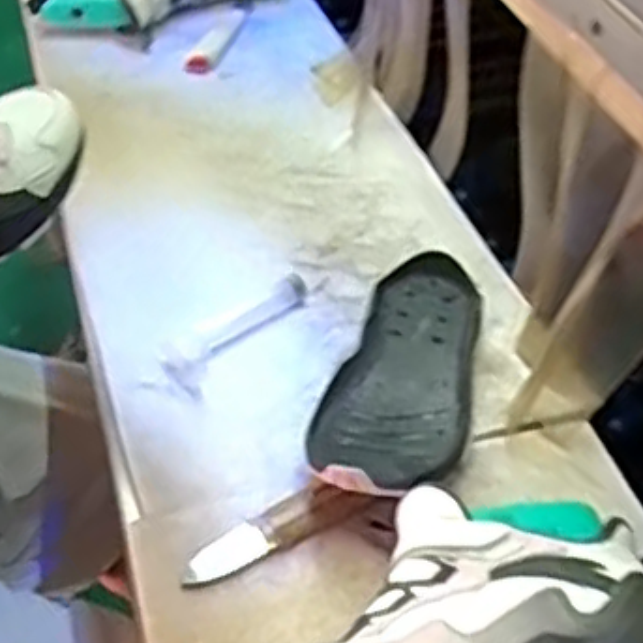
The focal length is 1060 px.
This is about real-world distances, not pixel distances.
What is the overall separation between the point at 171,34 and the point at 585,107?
57.0 centimetres

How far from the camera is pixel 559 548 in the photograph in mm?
543

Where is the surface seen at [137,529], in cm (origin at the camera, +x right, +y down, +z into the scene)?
(-10.6, 12.0, 61.3)

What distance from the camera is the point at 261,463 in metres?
0.658

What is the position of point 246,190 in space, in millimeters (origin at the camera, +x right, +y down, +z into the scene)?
(-63, -109, 878)

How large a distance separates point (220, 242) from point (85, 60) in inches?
12.85

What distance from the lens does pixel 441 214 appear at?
2.755 ft

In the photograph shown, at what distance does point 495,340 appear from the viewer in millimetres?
741

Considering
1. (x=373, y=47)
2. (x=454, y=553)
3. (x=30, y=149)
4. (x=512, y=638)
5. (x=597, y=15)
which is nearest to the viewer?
(x=512, y=638)

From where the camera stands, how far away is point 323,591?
1.934 ft

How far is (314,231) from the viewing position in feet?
2.750

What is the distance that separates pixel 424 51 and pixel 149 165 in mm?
258

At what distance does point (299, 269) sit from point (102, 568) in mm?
438

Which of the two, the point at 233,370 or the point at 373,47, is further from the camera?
the point at 373,47

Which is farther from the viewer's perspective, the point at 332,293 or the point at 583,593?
the point at 332,293

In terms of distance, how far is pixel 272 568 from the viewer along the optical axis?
0.598 m

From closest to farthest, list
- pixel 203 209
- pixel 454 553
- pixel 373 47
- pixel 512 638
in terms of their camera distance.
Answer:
pixel 512 638
pixel 454 553
pixel 203 209
pixel 373 47

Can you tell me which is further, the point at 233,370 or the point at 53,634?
the point at 53,634

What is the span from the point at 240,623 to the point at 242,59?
64.3 cm

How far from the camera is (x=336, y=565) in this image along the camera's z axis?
1.972 feet

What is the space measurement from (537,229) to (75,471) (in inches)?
19.04

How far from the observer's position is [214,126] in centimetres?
96.2

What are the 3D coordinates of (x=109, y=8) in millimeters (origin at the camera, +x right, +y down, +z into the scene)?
(-218, -323, 1073)
